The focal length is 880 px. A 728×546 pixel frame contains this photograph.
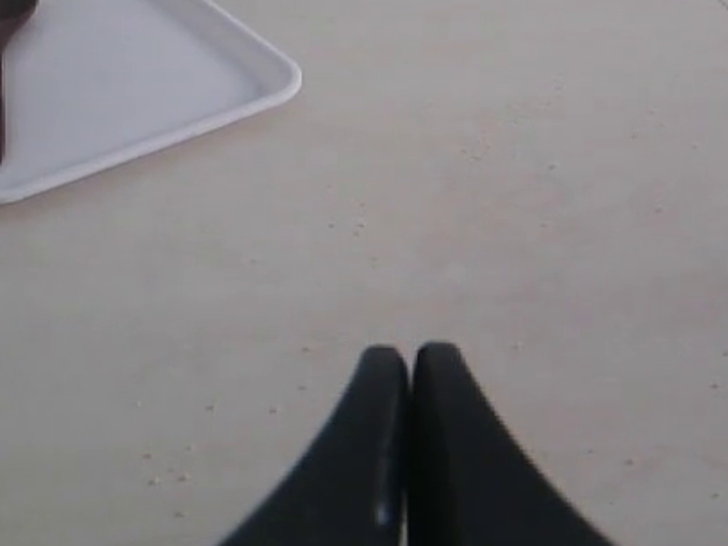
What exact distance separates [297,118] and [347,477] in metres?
0.403

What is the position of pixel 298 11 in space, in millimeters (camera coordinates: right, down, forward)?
(-43, -172, 570)

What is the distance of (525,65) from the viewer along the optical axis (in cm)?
53.2

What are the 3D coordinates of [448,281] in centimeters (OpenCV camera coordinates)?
(3.7, 0.4, 38.7)

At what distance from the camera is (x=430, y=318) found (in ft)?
1.214

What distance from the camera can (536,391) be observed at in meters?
0.344

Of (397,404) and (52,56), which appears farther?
(52,56)

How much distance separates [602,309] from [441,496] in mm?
303

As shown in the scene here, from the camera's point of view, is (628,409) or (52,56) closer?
(628,409)

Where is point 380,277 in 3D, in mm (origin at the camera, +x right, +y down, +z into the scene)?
(7, 2, 388)

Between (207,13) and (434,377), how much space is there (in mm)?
477

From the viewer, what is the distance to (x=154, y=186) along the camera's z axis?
42.9cm

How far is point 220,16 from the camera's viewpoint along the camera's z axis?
0.535 m

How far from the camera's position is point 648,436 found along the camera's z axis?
1.085ft

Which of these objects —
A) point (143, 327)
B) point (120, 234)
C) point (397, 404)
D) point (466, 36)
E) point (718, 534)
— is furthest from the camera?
point (466, 36)

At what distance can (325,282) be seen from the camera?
384 millimetres

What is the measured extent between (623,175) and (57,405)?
28.8cm

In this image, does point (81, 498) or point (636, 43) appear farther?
point (636, 43)

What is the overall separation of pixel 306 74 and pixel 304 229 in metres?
0.140

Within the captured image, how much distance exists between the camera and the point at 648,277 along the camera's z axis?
0.394 meters

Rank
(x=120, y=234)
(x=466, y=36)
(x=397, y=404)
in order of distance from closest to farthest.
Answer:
(x=397, y=404) → (x=120, y=234) → (x=466, y=36)

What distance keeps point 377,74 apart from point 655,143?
0.166 m

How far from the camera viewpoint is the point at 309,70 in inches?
20.26
